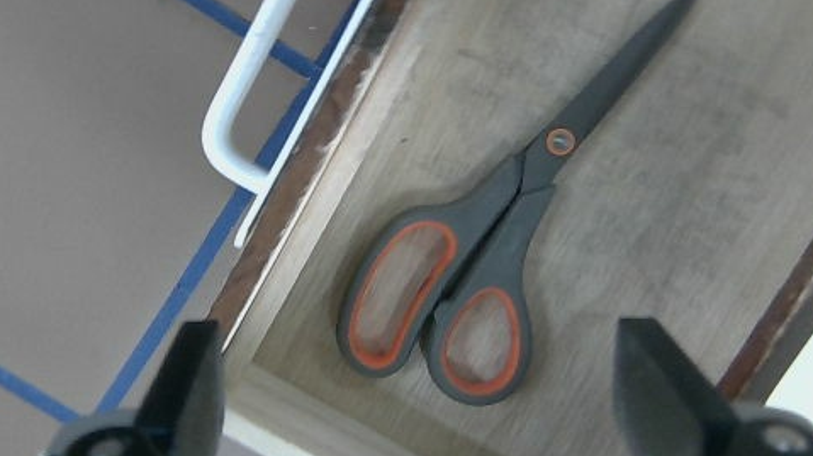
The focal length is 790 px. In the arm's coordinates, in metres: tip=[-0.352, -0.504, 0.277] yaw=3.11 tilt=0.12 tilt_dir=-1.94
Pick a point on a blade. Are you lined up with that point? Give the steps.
Blade: pixel (547, 155)
Spot straight below the gripper: (385, 206)
Offset right in the image ≈ 0.061 m
Offset up in the image ≈ 0.021 m
Image right, in the arm's axes = (cos(yaw), sin(yaw)) = (cos(3.11), sin(3.11)) = (-1.000, 0.032)
Image up, in the arm's axes = (-sin(yaw), cos(yaw)) = (-0.032, -1.000)
Move = offset right * image right + offset up * image up = 0.061 * (-1.000, 0.032) + 0.021 * (-0.032, -1.000) = (-0.062, -0.019) m
New position = tip + move = (-0.352, -0.504) + (-0.062, -0.019) = (-0.414, -0.523) m
Length of the move = sqrt((-0.062)^2 + (-0.019)^2) = 0.065 m
Lined up (within 0.02 m)? 0.065 >= 0.02, so no
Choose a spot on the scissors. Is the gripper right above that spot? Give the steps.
Scissors: pixel (445, 261)
Spot straight below the gripper: (385, 206)
Offset right in the image ≈ 0.023 m
Offset up in the image ≈ -0.020 m
Image right, in the arm's axes = (cos(yaw), sin(yaw)) = (cos(3.11), sin(3.11)) = (-1.000, 0.032)
Image up, in the arm's axes = (-sin(yaw), cos(yaw)) = (-0.032, -1.000)
Move = offset right * image right + offset up * image up = 0.023 * (-1.000, 0.032) + (-0.020) * (-0.032, -1.000) = (-0.022, 0.021) m
New position = tip + move = (-0.352, -0.504) + (-0.022, 0.021) = (-0.374, -0.483) m
Length of the move = sqrt((-0.022)^2 + 0.021^2) = 0.030 m
Lined up (within 0.02 m)? 0.030 >= 0.02, so no
